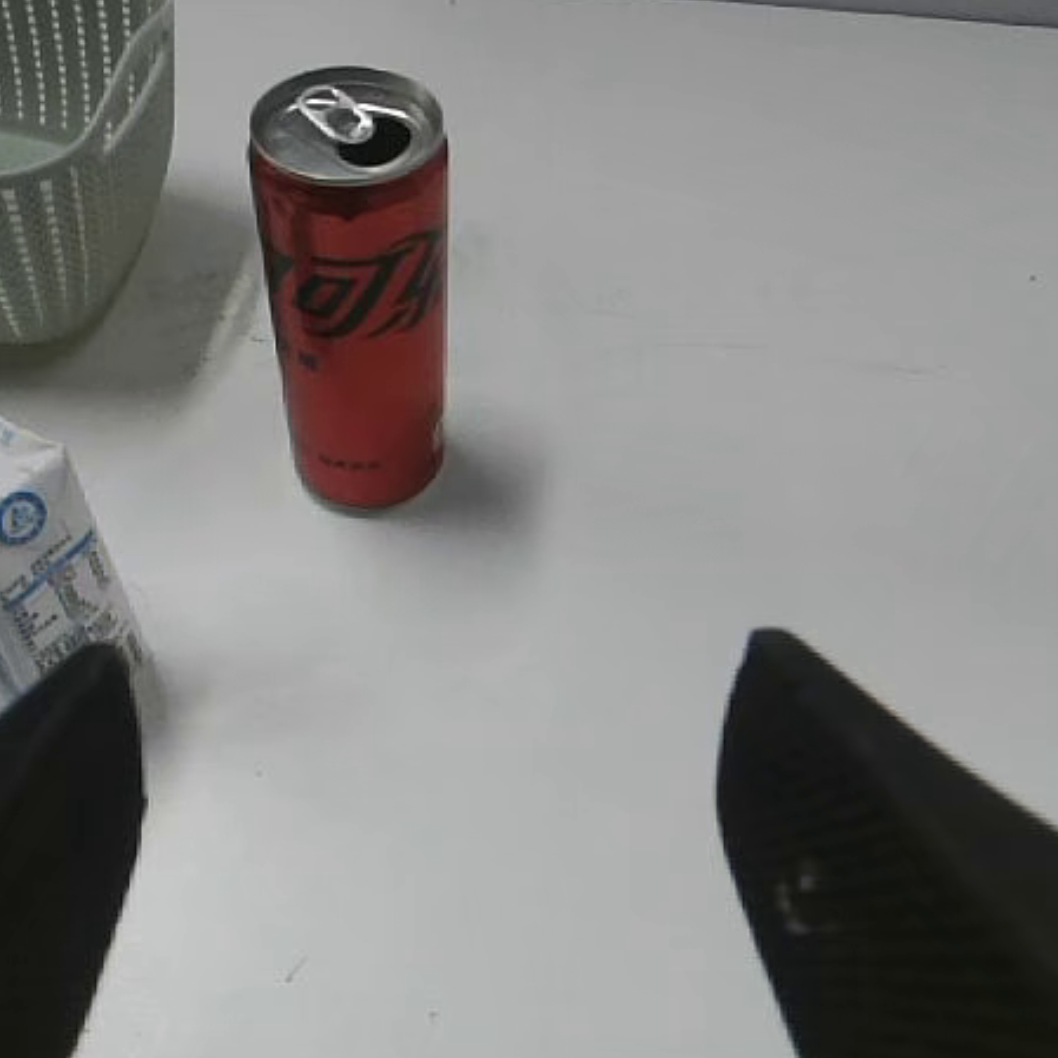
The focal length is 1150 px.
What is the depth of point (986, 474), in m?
0.416
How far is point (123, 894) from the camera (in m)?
0.115
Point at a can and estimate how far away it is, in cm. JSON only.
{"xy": [356, 288], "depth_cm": 31.9}
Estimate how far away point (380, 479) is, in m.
0.388
